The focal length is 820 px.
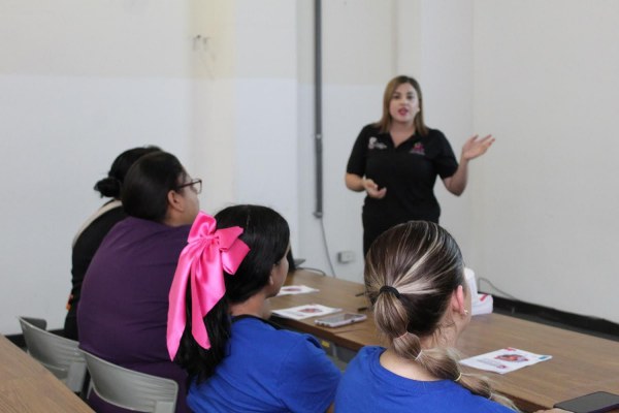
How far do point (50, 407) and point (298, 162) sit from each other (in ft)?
13.1

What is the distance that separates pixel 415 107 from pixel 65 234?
2320 mm

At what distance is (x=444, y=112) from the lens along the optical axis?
6195mm

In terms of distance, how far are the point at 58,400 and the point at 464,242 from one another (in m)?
4.72

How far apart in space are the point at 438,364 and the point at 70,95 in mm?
4069

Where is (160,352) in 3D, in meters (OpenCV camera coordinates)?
(-0.48, 0.47, 2.64)

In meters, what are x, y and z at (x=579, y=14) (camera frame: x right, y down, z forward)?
(1.78, -1.26, 5.43)

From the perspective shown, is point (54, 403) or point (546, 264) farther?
point (546, 264)

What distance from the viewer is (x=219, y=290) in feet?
6.62

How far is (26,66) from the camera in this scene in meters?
4.93

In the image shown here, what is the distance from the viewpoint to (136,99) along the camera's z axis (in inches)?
209

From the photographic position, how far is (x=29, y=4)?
193 inches

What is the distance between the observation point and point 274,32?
542 centimetres

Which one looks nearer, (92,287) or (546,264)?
(92,287)

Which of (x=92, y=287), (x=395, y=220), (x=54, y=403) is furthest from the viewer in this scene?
(x=395, y=220)

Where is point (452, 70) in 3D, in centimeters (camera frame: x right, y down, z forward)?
(108, -102, 620)

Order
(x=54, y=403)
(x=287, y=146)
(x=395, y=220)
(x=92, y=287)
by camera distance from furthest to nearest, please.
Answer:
(x=287, y=146)
(x=395, y=220)
(x=92, y=287)
(x=54, y=403)

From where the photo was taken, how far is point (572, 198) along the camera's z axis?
18.3 feet

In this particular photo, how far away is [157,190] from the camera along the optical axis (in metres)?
2.85

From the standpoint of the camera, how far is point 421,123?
4.44 metres

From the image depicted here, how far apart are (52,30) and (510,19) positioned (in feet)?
10.5

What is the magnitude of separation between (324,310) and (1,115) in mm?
2687

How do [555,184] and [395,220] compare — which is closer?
[395,220]
